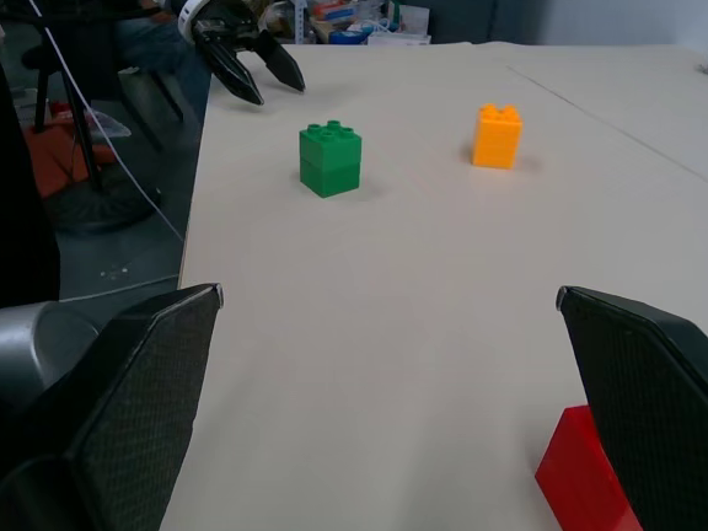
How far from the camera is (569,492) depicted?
0.146 m

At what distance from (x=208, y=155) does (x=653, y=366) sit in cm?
35.9

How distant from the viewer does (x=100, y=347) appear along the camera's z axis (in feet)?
0.224

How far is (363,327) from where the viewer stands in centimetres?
22.5

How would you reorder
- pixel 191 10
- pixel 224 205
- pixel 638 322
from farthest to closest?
1. pixel 191 10
2. pixel 224 205
3. pixel 638 322

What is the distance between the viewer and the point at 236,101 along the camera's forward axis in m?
0.486

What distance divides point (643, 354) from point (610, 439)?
0.018m

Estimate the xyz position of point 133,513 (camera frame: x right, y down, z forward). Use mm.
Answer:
(-28, 32, 64)

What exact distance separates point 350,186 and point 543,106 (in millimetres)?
290

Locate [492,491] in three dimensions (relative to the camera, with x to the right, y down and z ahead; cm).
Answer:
(4.6, 7.5, 16.2)

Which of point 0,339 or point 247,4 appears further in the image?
point 247,4

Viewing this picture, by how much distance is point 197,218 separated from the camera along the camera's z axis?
0.993 ft

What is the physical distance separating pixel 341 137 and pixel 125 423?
0.901 ft

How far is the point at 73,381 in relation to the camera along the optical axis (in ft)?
0.203

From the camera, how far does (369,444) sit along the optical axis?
174mm

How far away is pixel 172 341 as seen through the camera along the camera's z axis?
78 millimetres

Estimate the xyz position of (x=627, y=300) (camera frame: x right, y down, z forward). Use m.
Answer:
(0.049, 0.006, 0.086)

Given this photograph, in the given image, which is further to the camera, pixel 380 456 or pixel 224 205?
pixel 224 205

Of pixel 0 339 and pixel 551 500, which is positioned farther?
pixel 0 339

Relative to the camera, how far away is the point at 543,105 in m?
0.515

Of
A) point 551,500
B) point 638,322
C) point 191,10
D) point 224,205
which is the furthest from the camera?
point 191,10

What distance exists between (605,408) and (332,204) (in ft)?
0.838

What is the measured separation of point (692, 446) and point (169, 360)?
7.4cm
